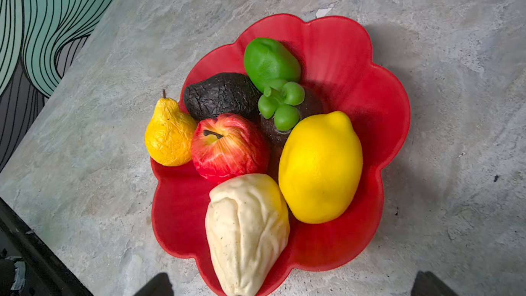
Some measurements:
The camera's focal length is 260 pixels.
The horizontal direction the fruit bowl at (330, 45) must move in the image to reach the red apple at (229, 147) is left.
Best lateral move for the gripper to line up with the dark avocado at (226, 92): left.
Vertical direction in the photo, the dark avocado to the fruit bowl at (330, 45): up.
The way the red apple must go, vertically in the frame, to land at the fruit bowl at (330, 45) is up.
